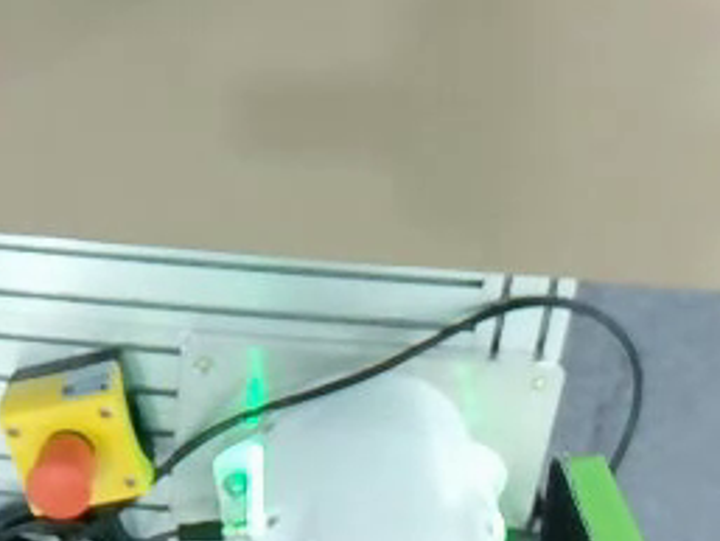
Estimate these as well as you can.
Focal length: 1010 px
Am I right that point column 46, row 197 is closer to the camera than point column 264, row 354, or not?
Answer:
Yep
Compute the depth difference, point column 203, row 382 minus point column 592, row 270.
Answer:
0.142 metres
What's the range from the camera to point column 376, row 82?
Answer:
0.426 metres
Give me the range from the camera to point column 194, row 141.
Answer:
0.427 metres
Tell me the distance from the viewpoint to point column 701, row 410.
Answer:
1.593 metres
If I drew a straight line from point column 701, row 410 to point column 46, row 197, how long would it be?
Answer:
1.381 metres
